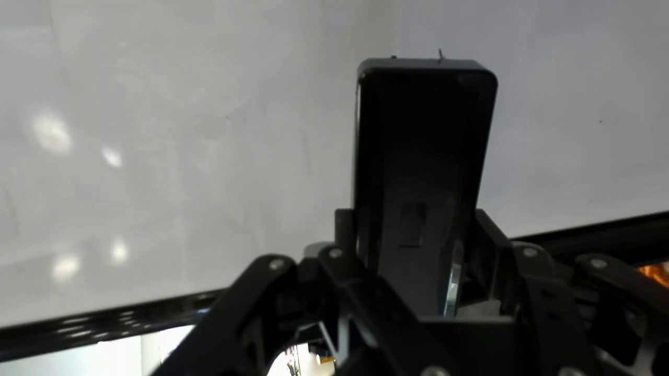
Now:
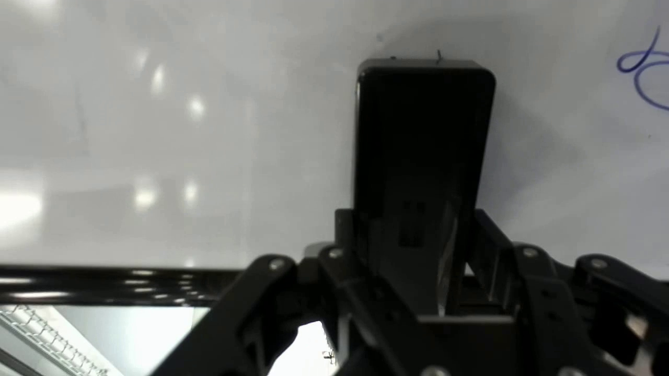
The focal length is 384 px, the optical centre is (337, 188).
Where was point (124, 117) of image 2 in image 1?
[41, 197]
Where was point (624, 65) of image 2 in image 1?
hidden
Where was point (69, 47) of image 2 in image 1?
out of view
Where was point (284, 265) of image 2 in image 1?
on the gripper
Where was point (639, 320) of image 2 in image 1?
on the gripper
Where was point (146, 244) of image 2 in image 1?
[74, 291]
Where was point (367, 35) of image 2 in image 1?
[216, 114]
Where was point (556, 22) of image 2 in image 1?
[340, 88]
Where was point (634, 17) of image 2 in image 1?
hidden
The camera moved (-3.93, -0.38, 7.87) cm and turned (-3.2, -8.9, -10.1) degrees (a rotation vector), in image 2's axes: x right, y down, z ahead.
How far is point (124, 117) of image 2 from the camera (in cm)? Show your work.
Match in image 1: (41, 197)
Lens distortion: small
With the camera's turn undone = (41, 197) rotated by (3.2, 8.9, 10.1) degrees = (130, 133)
Shift in y = 133 - 117 = 16 px
Pixels from centre = 133 - 188 = -55 px
Depth = (focal length * move down - pixels from centre * move ahead) / shift = (384 * (-0.38) - (-55) * 7.87) / 16 = (-145.92 - (-432.85)) / 16 = 286.93 / 16 = 17.9 cm
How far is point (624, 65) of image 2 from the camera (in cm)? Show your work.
Match in image 1: hidden, so can't triangulate
Estimated depth: about 17.1 cm
